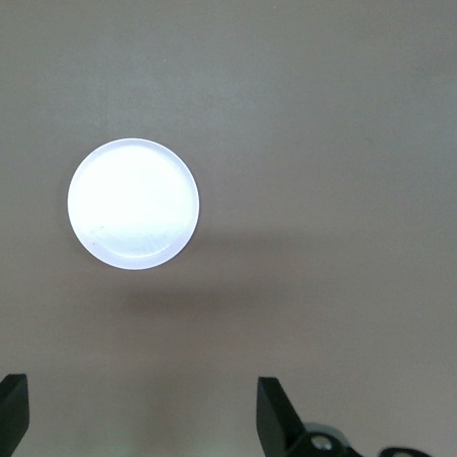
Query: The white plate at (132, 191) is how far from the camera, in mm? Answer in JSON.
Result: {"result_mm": 556}
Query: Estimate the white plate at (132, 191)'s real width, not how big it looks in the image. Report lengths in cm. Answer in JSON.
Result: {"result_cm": 18.4}
